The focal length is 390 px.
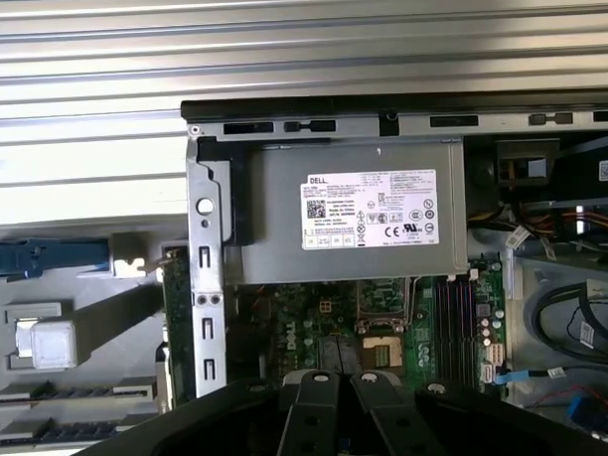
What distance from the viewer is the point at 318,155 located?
0.22 m

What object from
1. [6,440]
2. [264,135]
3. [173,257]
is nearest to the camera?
[264,135]

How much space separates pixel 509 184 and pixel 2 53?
0.46m

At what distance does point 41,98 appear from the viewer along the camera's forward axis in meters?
0.38

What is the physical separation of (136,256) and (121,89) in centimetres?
16.1

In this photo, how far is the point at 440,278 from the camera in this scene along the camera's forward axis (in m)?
0.36

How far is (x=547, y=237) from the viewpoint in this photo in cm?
34.3

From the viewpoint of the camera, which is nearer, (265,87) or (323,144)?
(323,144)

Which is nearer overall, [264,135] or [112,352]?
[264,135]

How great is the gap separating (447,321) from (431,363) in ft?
0.14

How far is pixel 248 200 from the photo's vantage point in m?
0.22

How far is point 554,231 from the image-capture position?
343 millimetres

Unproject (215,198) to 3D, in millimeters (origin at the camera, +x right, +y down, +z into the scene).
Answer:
(-47, -16, 208)

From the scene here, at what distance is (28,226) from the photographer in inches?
14.97

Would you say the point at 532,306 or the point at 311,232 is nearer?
the point at 311,232

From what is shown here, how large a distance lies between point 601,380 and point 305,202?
1.201ft

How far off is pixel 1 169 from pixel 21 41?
125mm

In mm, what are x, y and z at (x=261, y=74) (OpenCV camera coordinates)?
(-41, -148, 377)

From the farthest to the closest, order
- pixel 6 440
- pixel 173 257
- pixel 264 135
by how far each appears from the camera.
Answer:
pixel 6 440
pixel 173 257
pixel 264 135

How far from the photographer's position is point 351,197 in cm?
22.3

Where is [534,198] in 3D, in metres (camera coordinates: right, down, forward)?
(0.184, -0.024, 0.308)

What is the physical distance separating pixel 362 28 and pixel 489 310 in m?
0.29

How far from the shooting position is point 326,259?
0.22m
